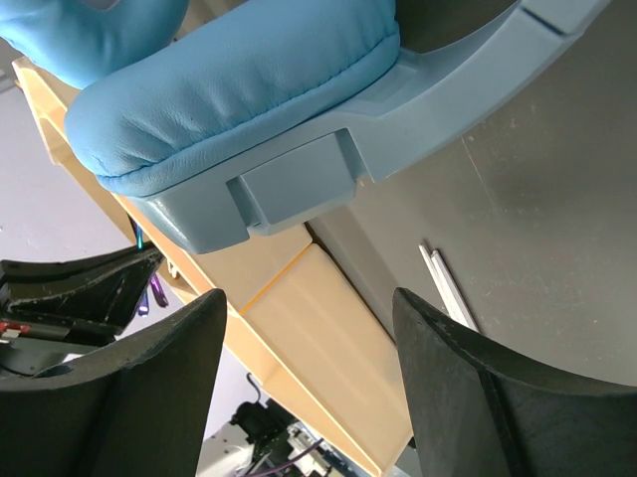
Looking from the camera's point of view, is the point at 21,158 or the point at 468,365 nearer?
the point at 468,365

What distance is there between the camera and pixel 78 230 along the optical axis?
82.6 centimetres

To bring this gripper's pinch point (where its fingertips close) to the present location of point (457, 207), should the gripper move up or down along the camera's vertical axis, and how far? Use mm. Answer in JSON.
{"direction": "up", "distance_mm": 34}

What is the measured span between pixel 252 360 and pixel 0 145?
2.282 ft

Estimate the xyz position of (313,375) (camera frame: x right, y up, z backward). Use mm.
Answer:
(-3, -85, -249)

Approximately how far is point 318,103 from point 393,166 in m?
0.020

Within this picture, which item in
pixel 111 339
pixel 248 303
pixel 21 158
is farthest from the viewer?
pixel 21 158

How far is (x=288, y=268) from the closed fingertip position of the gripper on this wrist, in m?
0.097

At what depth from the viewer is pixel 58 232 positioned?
80.7 centimetres

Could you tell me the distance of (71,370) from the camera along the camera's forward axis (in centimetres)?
7.3

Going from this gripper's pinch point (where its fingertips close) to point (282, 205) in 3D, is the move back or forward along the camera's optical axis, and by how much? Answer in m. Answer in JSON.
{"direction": "back", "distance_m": 0.061}

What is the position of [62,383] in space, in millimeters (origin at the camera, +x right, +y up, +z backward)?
(-40, -22, -61)

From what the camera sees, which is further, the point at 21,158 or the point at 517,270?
the point at 21,158

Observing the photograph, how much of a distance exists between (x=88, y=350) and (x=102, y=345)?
14mm

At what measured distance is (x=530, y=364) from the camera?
0.079 meters

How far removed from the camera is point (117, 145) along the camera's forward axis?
0.245ft

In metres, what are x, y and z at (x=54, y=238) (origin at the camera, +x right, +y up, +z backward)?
(-0.550, 0.006, -0.803)

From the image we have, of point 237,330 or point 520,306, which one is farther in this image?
point 237,330

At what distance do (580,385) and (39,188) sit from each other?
0.959 metres

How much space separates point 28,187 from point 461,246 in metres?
0.895

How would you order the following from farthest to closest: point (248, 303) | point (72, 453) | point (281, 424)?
point (281, 424) > point (248, 303) > point (72, 453)

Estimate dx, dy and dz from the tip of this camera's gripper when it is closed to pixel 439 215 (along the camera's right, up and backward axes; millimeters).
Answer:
(55, 32, -17)

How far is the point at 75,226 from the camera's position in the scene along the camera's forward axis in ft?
2.699

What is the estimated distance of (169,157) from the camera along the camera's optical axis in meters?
0.077

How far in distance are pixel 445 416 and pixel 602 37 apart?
94 mm

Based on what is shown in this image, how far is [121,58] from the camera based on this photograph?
0.141m

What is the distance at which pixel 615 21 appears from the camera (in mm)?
85
